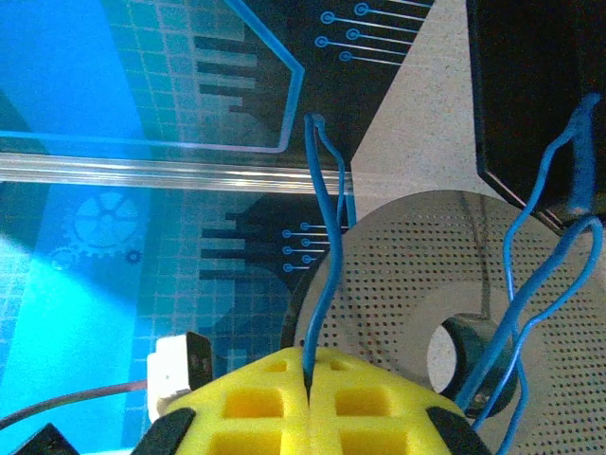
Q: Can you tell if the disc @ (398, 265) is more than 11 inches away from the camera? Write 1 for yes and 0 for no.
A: 0
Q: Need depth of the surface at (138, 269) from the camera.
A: Approx. 27.3 inches.
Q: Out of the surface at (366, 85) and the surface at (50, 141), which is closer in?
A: The surface at (366, 85).
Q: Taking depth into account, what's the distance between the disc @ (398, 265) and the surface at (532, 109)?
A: Approx. 5.7 inches.
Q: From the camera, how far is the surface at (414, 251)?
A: Approx. 8.0 inches.
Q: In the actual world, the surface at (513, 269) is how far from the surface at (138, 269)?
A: Approx. 25.6 inches.
